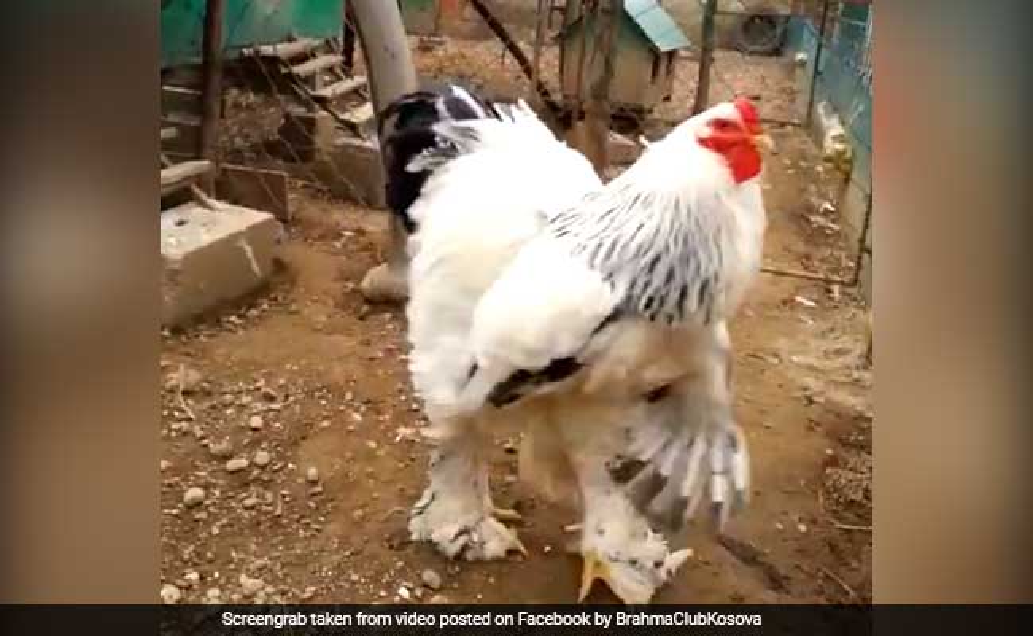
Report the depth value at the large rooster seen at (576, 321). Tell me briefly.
7.4 feet or so.
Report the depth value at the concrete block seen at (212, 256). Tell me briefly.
8.9 feet or so.
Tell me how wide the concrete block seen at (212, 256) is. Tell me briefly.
About 0.7 feet.
